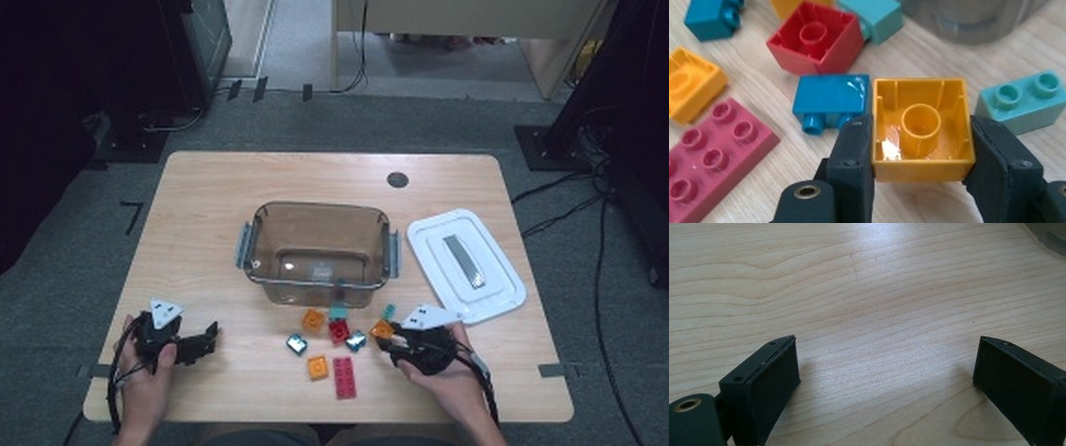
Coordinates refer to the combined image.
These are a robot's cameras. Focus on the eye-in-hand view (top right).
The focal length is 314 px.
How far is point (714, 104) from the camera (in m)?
0.157
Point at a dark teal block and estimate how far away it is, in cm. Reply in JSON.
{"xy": [712, 9], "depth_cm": 16.9}
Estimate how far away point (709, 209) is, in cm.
12.8
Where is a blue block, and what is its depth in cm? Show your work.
Location: (829, 99)
Endpoints: (792, 106), (866, 102)
Size in the image = sqrt((866 - 792)^2 + (106 - 102)^2) = 74 px
Physical size: about 3.1 cm
Distance from the camera = focal length * physical size / size in the image = 314 * 3.1 / 74 = 13.2 cm
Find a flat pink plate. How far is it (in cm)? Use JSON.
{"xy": [692, 166], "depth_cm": 13.0}
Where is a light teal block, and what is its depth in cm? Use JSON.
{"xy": [1023, 99], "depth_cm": 11.9}
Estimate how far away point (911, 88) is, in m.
0.099
